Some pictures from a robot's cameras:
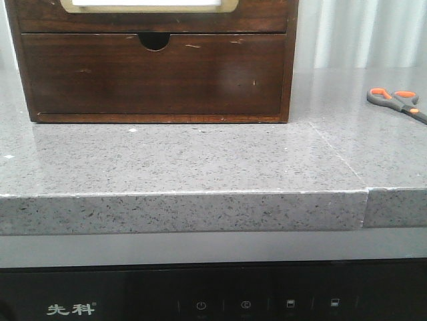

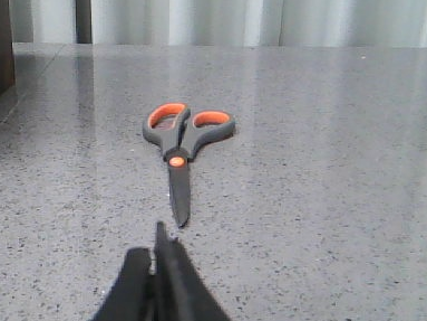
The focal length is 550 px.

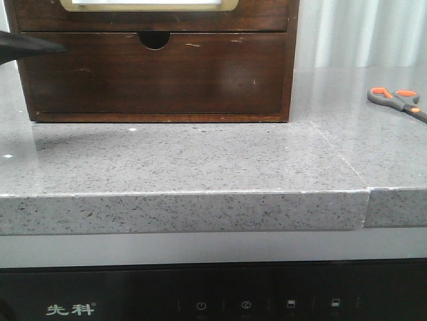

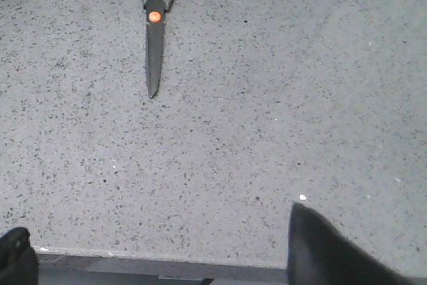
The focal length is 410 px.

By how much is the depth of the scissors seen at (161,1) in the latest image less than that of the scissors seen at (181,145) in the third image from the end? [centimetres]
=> 7.0 cm
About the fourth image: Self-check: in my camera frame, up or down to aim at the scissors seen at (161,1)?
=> Up
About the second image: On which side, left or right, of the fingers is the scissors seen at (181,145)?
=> Right
